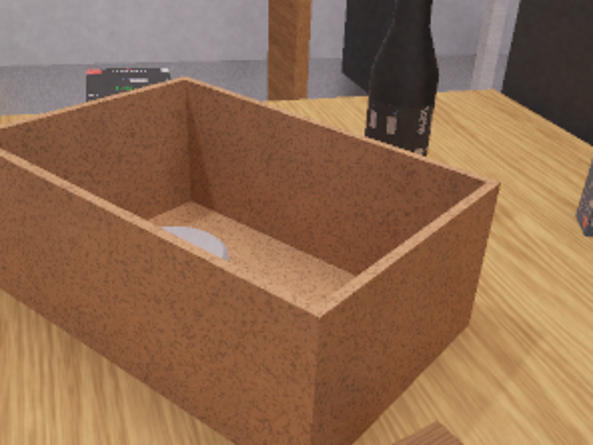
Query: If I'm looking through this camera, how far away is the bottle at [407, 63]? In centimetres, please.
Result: It's roughly 56 centimetres from the lens.
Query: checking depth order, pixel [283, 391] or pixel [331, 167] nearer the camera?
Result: It looks like pixel [283, 391] is nearer.
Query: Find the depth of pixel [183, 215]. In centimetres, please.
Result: Its depth is about 62 centimetres.
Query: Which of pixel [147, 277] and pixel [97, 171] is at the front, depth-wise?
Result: Pixel [147, 277] is the nearer one.
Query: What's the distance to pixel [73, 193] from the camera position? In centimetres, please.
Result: 40 centimetres, roughly.
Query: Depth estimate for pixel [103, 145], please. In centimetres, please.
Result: It's 55 centimetres away.
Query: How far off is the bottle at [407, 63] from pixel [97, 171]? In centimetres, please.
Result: It's about 27 centimetres.
